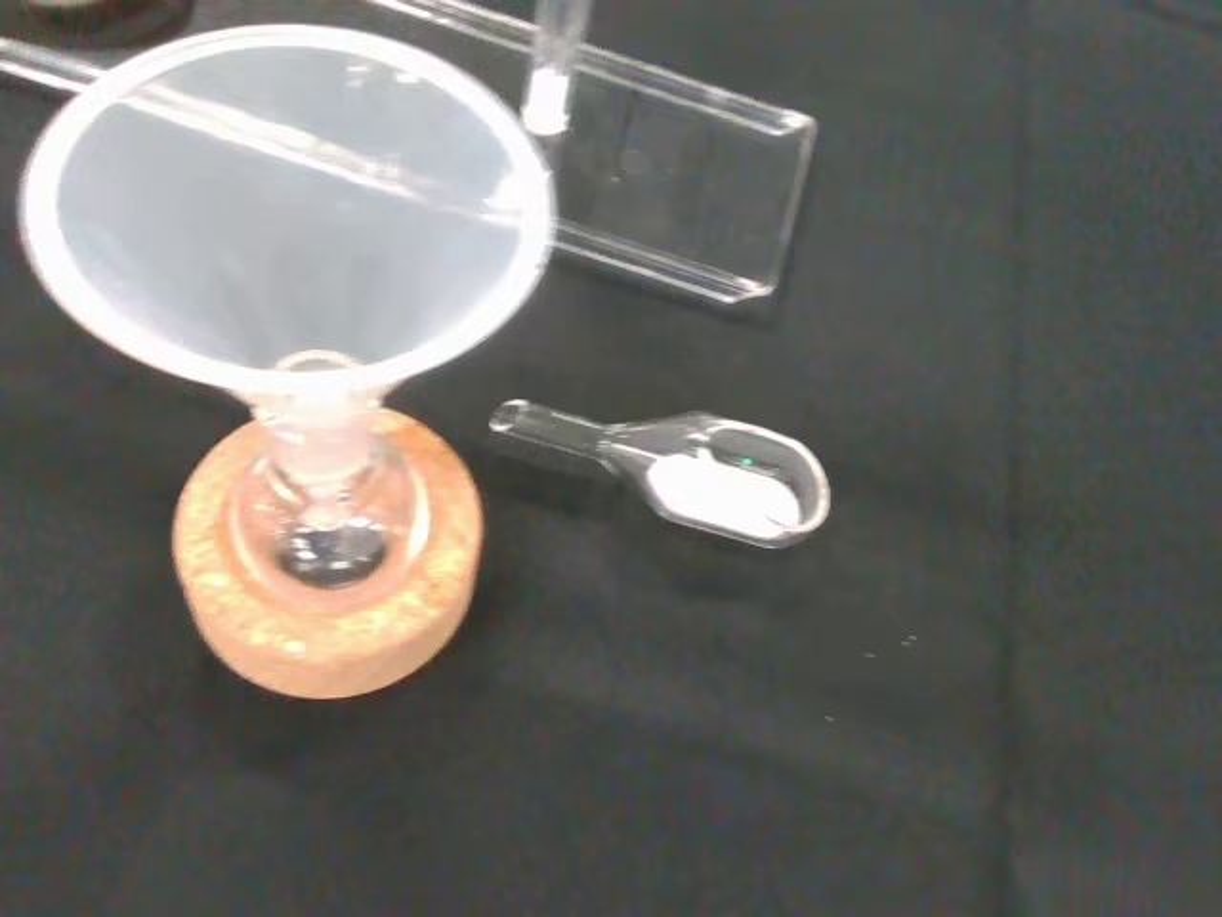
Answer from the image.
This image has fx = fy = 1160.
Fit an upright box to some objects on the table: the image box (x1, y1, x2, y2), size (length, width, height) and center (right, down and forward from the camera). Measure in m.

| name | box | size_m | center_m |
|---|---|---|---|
| glass weighing scoop | [489, 399, 831, 548] | [0.105, 0.030, 0.026] | [0.015, 0.001, 0.360] |

